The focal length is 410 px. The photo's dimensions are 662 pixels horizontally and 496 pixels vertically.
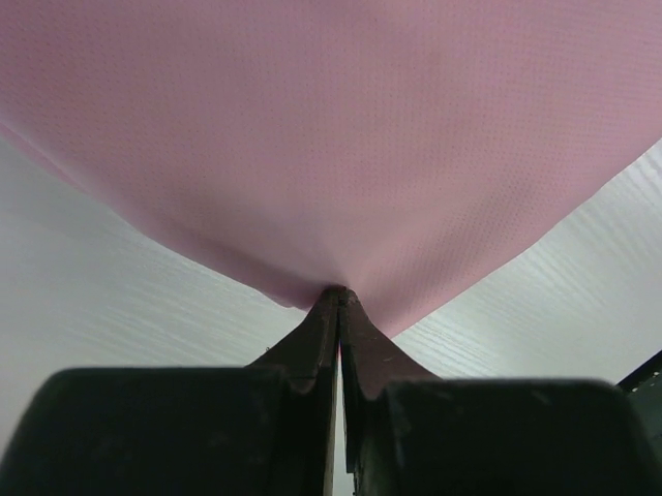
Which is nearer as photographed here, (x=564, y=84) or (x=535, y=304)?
(x=564, y=84)

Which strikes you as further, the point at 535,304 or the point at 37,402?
the point at 535,304

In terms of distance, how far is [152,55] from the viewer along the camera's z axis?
11.1 centimetres

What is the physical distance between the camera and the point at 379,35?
0.376 ft

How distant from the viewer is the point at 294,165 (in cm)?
13.1

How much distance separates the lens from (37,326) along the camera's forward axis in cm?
15.7

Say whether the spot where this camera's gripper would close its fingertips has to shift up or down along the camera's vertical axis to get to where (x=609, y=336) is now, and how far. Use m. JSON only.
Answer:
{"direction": "down", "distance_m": 0.031}

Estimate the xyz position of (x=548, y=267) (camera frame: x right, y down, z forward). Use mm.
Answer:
(101, 9, 192)

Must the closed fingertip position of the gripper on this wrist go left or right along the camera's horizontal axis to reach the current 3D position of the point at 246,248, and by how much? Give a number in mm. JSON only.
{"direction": "left", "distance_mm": 33}

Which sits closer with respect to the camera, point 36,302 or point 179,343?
point 36,302

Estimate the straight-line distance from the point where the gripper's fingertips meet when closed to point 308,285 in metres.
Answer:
0.013

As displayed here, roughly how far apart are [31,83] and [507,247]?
162mm

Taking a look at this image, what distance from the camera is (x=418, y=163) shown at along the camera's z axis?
13.6cm

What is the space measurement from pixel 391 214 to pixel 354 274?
2.7 cm

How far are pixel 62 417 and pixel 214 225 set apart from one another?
0.110 metres

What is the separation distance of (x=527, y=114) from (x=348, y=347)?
0.101 meters

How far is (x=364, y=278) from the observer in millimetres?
153

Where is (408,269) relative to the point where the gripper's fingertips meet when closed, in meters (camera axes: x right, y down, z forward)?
(0.026, -0.011, 0.004)

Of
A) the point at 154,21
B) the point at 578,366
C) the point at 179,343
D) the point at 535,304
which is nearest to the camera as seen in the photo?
the point at 154,21

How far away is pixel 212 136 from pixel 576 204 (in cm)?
13.8

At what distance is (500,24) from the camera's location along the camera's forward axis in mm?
119

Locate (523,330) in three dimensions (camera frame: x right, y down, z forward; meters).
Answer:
(0.099, 0.043, 0.211)

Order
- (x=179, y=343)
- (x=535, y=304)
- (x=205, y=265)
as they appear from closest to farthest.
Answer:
1. (x=205, y=265)
2. (x=179, y=343)
3. (x=535, y=304)

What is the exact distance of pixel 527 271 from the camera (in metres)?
0.190

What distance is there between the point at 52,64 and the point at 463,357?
0.208 metres

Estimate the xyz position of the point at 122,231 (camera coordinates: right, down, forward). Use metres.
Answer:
(-0.077, -0.006, 0.144)

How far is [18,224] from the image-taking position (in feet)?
0.445
